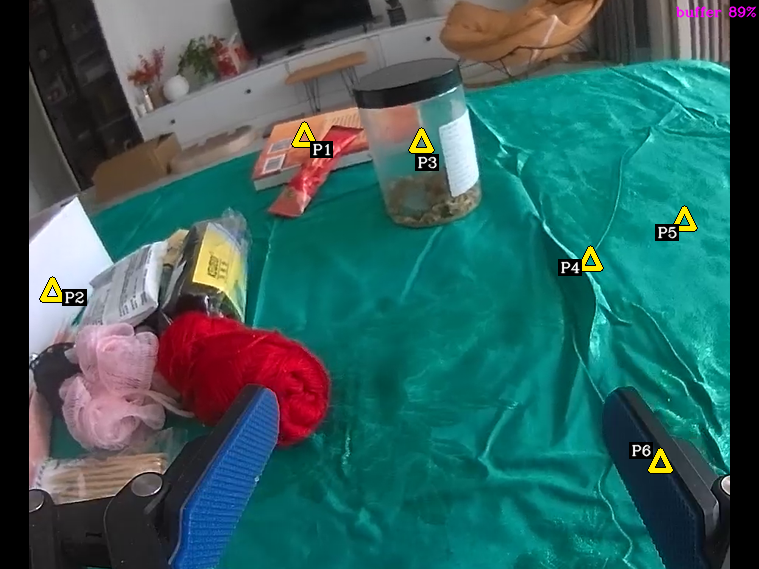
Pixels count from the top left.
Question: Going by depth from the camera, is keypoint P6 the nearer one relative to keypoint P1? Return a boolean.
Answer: True

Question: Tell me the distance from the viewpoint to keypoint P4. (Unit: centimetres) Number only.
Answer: 27.2

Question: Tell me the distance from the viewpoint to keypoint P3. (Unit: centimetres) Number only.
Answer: 31.7

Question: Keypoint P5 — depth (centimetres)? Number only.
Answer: 27.2

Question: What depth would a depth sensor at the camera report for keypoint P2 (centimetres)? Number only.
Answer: 39.1

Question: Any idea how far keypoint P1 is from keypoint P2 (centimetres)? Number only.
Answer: 36.3

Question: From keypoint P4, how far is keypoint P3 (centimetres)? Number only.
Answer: 14.6

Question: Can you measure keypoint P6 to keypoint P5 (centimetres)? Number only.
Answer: 27.3

